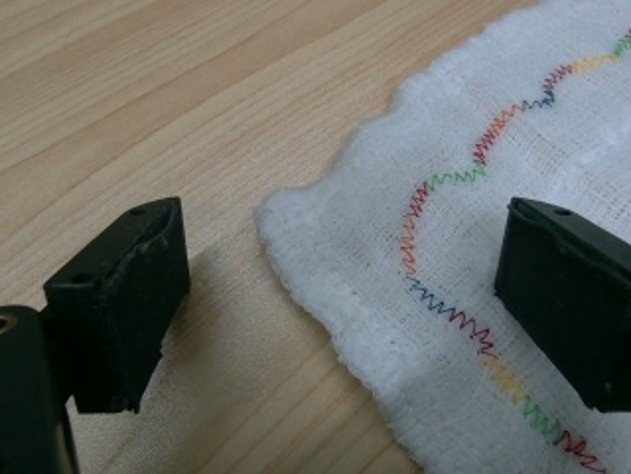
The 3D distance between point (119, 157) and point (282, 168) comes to 4.5 centimetres.
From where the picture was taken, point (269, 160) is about 11.8 centimetres away.
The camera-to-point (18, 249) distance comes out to 10.5 centimetres.
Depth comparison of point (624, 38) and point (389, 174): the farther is point (624, 38).
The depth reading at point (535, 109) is 12.7 centimetres.
